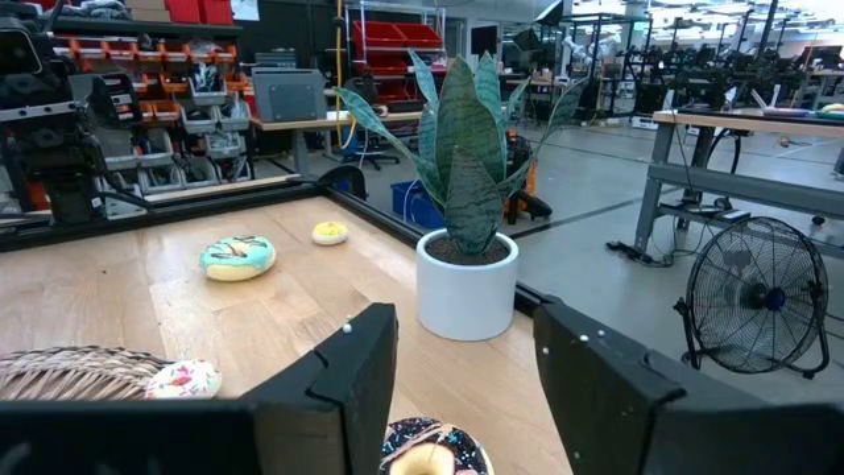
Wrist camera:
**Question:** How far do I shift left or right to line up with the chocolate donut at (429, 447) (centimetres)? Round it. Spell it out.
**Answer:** Left one centimetre.

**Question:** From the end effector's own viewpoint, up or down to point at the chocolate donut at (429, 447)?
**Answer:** Down.

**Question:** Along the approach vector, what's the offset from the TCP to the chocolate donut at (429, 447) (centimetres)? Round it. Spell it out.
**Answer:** Nine centimetres.

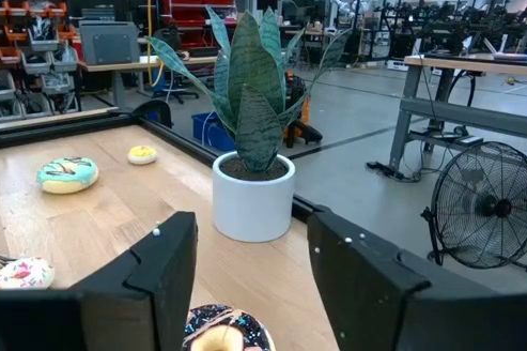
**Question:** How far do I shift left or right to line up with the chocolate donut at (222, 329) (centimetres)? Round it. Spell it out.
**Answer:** Left one centimetre.

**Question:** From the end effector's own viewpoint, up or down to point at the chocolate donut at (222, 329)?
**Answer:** Down.

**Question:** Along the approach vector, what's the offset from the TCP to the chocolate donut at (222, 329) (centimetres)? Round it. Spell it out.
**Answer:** Nine centimetres.

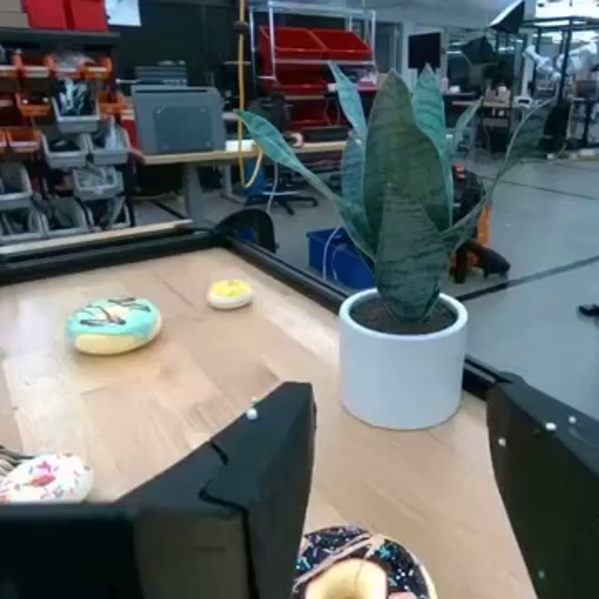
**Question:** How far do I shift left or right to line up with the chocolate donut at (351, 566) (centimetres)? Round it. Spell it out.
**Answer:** Left one centimetre.

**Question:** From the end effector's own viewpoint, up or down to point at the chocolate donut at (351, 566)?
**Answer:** Down.

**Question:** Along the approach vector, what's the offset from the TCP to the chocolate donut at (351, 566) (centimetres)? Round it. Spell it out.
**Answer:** Nine centimetres.

